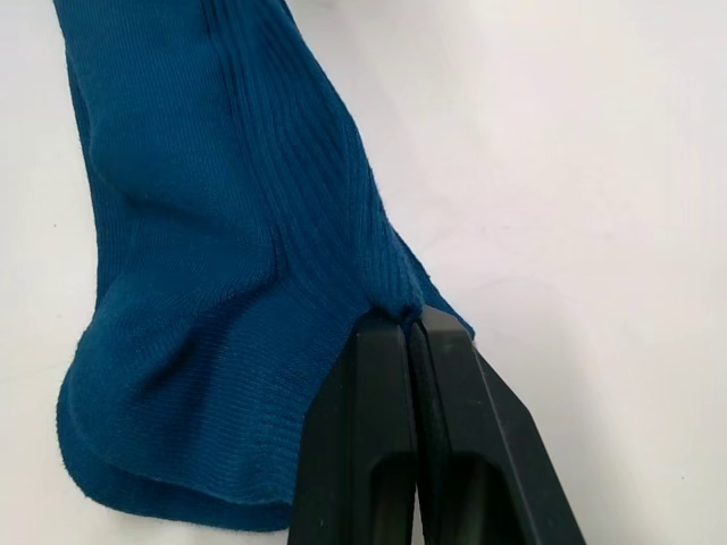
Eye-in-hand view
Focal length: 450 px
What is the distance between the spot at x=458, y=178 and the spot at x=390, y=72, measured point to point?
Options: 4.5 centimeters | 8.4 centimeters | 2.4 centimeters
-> 4.5 centimeters
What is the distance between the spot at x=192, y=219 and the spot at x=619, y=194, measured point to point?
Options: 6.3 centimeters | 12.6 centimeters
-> 12.6 centimeters
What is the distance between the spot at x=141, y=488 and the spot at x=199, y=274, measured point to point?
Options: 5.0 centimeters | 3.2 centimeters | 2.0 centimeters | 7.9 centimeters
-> 5.0 centimeters
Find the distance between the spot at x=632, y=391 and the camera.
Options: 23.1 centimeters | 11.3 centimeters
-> 11.3 centimeters
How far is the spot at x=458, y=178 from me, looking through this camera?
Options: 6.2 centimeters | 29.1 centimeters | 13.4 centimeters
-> 13.4 centimeters
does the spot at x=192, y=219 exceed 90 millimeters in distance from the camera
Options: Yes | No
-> Yes
